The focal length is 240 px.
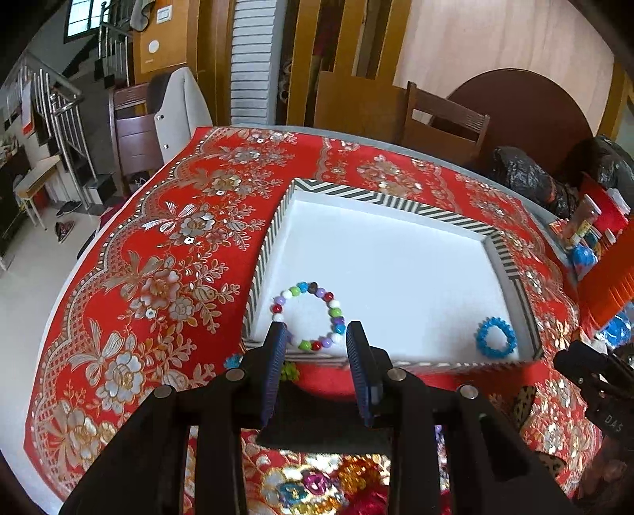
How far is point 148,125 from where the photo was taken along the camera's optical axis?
25.60 inches

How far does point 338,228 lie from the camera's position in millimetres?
308

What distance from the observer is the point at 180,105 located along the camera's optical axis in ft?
2.020

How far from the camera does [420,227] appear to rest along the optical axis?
33.3cm

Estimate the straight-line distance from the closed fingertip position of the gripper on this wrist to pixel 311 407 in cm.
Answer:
6.9

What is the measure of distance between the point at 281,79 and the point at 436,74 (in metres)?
0.736

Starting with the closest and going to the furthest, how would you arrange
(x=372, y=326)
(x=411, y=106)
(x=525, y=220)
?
(x=372, y=326) < (x=525, y=220) < (x=411, y=106)

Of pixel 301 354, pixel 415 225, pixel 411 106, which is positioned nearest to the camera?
pixel 301 354

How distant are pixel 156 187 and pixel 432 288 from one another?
44.6 centimetres

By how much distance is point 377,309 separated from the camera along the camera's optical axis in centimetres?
23.8

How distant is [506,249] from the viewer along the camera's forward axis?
0.946ft

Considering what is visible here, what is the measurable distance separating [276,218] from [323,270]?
7.7 centimetres

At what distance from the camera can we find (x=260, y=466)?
0.136 meters

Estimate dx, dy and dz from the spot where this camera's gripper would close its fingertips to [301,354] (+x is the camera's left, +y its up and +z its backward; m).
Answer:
(0.013, -0.039, -0.063)

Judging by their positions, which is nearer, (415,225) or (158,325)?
(158,325)

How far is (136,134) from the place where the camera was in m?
0.660

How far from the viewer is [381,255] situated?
0.943 feet

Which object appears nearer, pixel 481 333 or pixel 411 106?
pixel 481 333

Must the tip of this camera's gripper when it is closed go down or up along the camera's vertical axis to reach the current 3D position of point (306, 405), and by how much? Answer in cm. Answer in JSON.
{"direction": "down", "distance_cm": 6.4}

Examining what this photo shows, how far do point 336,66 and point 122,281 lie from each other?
1.023 meters

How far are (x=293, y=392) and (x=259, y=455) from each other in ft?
0.206

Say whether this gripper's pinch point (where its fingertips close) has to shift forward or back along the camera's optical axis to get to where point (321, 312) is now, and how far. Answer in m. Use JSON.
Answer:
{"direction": "forward", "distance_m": 0.099}

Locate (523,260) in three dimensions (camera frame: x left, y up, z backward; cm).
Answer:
(-39.3, 1.0, -34.2)

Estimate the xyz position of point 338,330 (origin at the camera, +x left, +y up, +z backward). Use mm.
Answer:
(-19, -57, -212)

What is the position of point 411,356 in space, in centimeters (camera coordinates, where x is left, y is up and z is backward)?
(-8.9, -8.6, -20.9)

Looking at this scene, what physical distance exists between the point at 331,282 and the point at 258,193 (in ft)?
0.602

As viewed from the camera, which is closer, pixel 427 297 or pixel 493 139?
pixel 427 297
